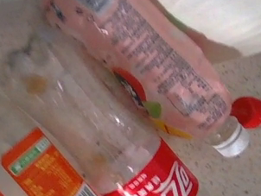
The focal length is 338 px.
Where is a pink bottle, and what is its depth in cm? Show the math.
Position in the image: (140, 67)
Edge pixels: (125, 87), (180, 32)
Span in pixels = sqrt((180 - 125)^2 + (87 - 32)^2) = 78 px
Physical span: about 5.9 cm
Depth = focal length * physical span / span in pixels = 338 * 5.9 / 78 = 25.6 cm
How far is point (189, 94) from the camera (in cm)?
25.3
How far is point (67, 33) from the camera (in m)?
0.250
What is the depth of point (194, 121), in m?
0.259
